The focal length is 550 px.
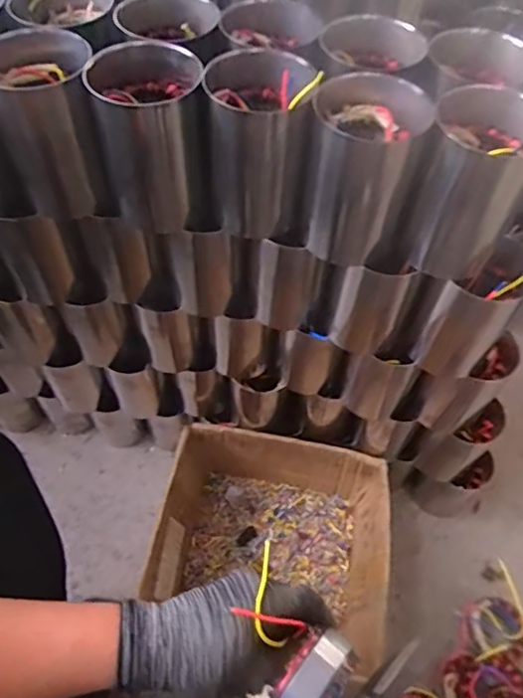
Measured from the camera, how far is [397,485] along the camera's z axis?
2.887ft

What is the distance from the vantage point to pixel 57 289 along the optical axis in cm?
64.9

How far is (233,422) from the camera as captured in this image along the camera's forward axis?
0.857 m

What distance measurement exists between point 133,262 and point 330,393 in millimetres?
303

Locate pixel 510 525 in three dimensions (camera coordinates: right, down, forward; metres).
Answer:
(0.411, 0.291, 0.911)

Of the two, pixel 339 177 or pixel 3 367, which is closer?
pixel 339 177

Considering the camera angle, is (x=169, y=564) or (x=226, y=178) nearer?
(x=226, y=178)

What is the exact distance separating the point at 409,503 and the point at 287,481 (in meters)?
0.206

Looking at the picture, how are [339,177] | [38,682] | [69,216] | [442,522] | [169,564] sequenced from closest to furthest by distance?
1. [38,682]
2. [339,177]
3. [69,216]
4. [169,564]
5. [442,522]

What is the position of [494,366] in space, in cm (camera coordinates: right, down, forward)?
(27.0, 2.0, 64.0)

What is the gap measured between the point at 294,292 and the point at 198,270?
4.16 inches

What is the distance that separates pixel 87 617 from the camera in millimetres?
406

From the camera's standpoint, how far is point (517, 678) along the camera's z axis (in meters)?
0.687

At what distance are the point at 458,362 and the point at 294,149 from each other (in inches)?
11.75

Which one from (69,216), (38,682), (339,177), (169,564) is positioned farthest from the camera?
(169,564)

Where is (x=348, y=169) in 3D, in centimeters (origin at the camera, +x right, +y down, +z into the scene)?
(7.0, -14.5, 44.6)

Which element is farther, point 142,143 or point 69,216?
point 69,216

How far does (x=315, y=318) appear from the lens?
632 millimetres

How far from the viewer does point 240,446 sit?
2.756 ft

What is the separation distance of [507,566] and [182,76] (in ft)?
2.691

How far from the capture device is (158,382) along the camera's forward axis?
803mm

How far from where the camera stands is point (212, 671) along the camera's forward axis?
0.395 m

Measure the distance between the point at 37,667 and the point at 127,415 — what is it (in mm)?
483
